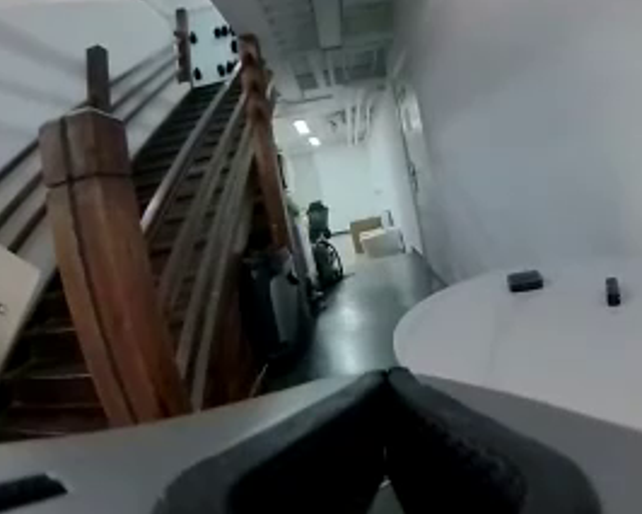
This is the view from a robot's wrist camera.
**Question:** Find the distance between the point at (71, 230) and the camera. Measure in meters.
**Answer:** 0.77 meters

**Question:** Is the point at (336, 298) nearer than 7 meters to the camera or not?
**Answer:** yes

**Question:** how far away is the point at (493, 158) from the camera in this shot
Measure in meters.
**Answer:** 1.43 meters

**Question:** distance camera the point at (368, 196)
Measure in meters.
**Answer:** 5.36 meters

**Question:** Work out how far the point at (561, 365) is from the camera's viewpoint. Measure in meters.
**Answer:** 0.38 meters

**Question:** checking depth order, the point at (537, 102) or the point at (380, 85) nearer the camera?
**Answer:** the point at (537, 102)

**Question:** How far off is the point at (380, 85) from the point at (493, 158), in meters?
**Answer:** 2.85 meters

